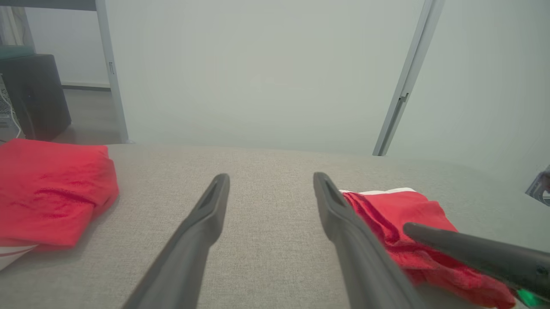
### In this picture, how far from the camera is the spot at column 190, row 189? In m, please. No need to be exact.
0.32 m.

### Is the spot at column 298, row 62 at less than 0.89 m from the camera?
Yes.

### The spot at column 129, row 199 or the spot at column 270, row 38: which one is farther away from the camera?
the spot at column 270, row 38

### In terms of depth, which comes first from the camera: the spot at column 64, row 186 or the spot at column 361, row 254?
That would be the spot at column 361, row 254.

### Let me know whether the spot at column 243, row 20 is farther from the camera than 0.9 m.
No.

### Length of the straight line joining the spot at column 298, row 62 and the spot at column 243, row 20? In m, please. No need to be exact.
That's roughly 0.21 m.

